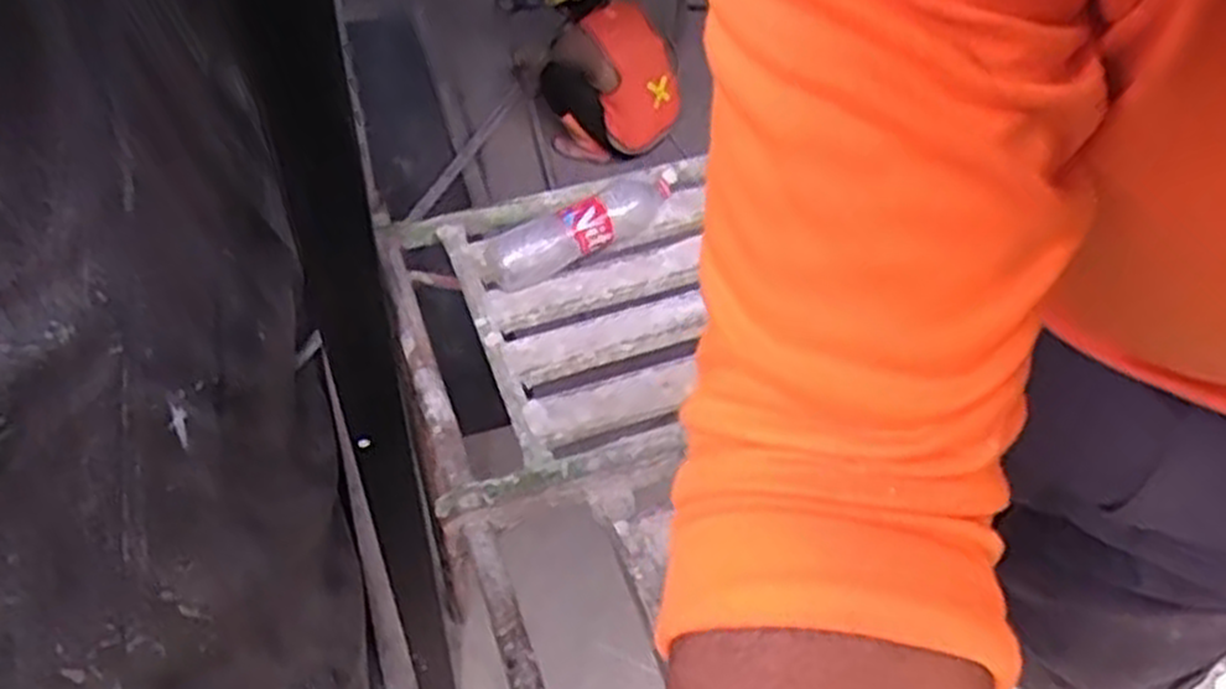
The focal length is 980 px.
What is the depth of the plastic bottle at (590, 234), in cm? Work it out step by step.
Edge pixels: (484, 270), (677, 178)
Physical size: about 33.6 cm
Size in pixels = sqrt((677 - 484)^2 + (270 - 178)^2) = 214 px
Depth = focal length * physical size / size in pixels = 980 * 33.6 / 214 = 153.9 cm
